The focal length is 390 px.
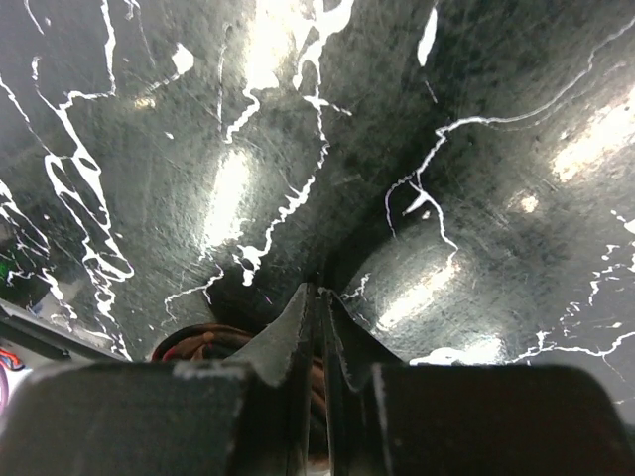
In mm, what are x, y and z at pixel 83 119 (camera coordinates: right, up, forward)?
(-75, 39, 121)

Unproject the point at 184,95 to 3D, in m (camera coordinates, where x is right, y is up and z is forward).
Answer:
(-0.037, 0.039, 0.104)

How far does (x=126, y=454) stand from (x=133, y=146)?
11.5cm

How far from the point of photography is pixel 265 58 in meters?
0.089

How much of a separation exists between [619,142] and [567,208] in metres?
0.019

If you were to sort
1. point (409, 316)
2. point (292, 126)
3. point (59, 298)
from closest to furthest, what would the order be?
1. point (292, 126)
2. point (409, 316)
3. point (59, 298)

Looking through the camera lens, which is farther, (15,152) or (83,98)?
(15,152)

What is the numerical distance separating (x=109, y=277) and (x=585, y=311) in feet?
0.672

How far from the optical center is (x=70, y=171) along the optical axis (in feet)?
0.469

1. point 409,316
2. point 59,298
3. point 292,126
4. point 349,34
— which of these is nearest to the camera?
point 349,34

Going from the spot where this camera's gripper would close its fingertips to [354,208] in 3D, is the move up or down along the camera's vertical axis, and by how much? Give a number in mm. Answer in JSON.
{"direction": "up", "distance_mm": 29}

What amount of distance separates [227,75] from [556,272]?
103 mm

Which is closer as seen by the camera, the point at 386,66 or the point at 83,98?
the point at 386,66

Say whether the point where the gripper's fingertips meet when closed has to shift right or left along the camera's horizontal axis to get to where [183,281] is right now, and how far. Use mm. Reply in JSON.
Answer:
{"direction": "left", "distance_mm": 61}

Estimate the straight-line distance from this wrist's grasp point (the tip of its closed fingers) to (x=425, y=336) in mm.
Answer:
45

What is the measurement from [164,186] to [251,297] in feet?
0.198

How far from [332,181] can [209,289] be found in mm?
92

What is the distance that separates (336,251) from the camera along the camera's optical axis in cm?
13.0

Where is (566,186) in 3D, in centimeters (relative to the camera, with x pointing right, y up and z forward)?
(5.7, 1.3, 8.9)

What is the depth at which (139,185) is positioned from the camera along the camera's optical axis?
0.450ft

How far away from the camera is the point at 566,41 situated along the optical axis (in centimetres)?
7.0

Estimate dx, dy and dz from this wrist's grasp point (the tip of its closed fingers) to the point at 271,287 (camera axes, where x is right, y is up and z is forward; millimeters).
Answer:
(-19, 1, 8)

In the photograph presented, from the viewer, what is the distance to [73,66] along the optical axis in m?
0.108

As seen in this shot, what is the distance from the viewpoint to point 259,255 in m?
0.145

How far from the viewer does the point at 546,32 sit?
0.229ft

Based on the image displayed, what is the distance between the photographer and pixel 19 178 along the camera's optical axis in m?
0.157

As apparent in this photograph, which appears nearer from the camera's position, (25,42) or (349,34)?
(349,34)
